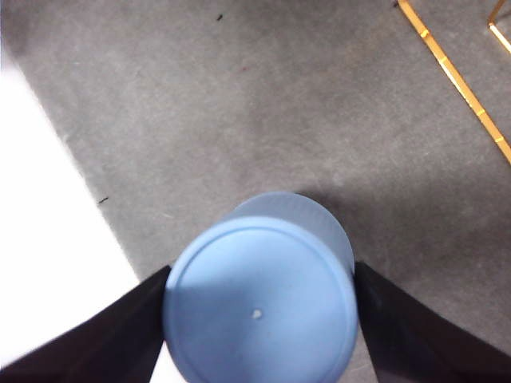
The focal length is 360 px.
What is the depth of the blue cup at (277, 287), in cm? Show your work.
Real span ≈ 5.4 cm
Endpoints: (166, 287), (353, 287)
Span in the image = 353 - 166 = 187 px
Distance = focal length * real span / span in the image = 360 * 5.4 / 187 = 10.4 cm
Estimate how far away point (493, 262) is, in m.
0.227
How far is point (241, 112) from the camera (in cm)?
25.7
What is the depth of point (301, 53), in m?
0.252
